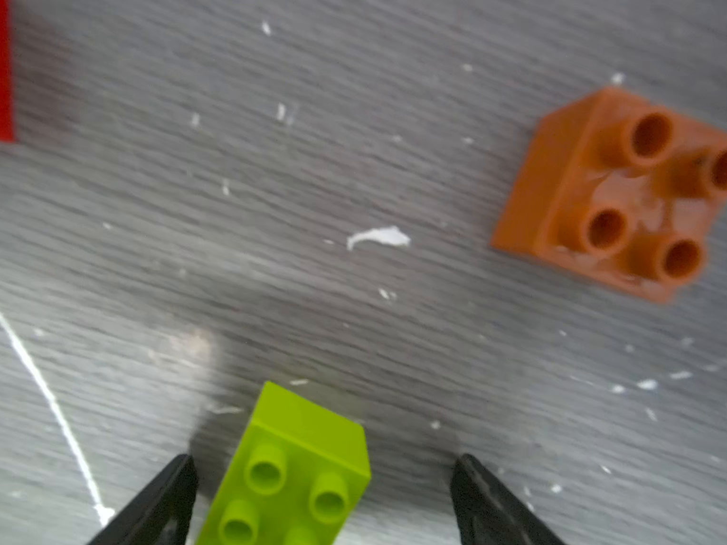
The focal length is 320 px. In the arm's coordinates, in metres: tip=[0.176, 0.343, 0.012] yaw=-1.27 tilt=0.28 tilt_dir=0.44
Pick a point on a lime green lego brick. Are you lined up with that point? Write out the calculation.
Lime green lego brick: at (289, 493)
Where the gripper would land: (331, 469)
Error right in the picture: about -0.009 m
Error up in the picture: about 0.009 m, ignoring height (the point only appears below the landing spot because of the viewpoint)
Picture right, in the arm's axes = (cos(yaw), sin(yaw)) = (cos(-1.27), sin(-1.27)) = (0.296, -0.955)
Picture up, in the arm's axes = (-sin(yaw), cos(yaw)) = (0.955, 0.296)
Move = error right * picture right + error up * picture up = -0.009 * (0.296, -0.955) + 0.009 * (0.955, 0.296) = (0.006, 0.011) m
Goal = tip + move = (0.176, 0.343) + (0.006, 0.011) = (0.182, 0.354) m
Distance to move = sqrt(0.006^2 + 0.011^2) = 0.013 m
Lined up (within 0.02 m)? 0.013 < 0.02, so yes
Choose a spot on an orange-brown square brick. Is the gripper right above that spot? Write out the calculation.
Orange-brown square brick: at (621, 197)
Where the gripper would land: (331, 469)
Error right in the picture: about 0.056 m
Error up in the picture: about 0.073 m
Picture right, in the arm's axes = (cos(yaw), sin(yaw)) = (cos(-1.27), sin(-1.27)) = (0.296, -0.955)
Picture up, in the arm's axes = (-sin(yaw), cos(yaw)) = (0.955, 0.296)
Move = error right * picture right + error up * picture up = 0.056 * (0.296, -0.955) + 0.073 * (0.955, 0.296) = (0.086, -0.032) m
Goal = tip + move = (0.176, 0.343) + (0.086, -0.032) = (0.262, 0.311) m
Distance to move = sqrt(0.086^2 + (-0.032)^2) = 0.092 m
Lined up (within 0.02 m)? 0.092 >= 0.02, so no
